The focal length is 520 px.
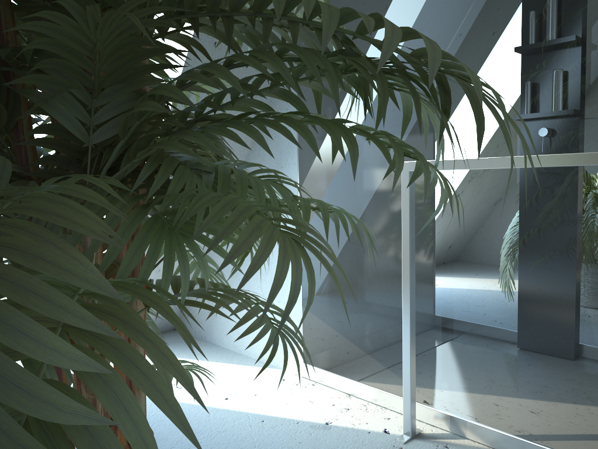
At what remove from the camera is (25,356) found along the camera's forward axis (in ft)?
0.92

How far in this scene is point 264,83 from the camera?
2088 millimetres

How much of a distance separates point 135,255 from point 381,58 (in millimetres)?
278

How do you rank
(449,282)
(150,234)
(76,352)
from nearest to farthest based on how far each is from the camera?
(76,352) < (150,234) < (449,282)

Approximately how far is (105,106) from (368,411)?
155 cm

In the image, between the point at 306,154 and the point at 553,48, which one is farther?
the point at 306,154

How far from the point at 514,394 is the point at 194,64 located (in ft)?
4.89

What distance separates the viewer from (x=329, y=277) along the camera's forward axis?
199 cm

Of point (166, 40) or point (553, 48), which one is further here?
point (166, 40)

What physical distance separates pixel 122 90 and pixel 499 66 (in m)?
1.20

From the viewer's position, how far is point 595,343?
4.35 ft

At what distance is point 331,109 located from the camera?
6.29 ft

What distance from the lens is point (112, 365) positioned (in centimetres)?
234

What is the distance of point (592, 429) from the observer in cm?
135

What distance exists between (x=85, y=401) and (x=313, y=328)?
1853mm

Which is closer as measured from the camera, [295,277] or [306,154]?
[295,277]

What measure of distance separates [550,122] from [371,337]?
36.6 inches

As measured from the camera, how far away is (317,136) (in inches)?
77.9

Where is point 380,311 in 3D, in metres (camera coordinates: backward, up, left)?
(-1.83, -0.31, -0.29)

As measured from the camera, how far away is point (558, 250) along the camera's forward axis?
137 cm

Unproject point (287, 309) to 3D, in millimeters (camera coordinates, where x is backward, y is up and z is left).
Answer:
(-368, -60, 9)

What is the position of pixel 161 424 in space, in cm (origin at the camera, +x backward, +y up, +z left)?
(-175, -68, 47)

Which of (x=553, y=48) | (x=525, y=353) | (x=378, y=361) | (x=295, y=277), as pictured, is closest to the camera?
(x=295, y=277)
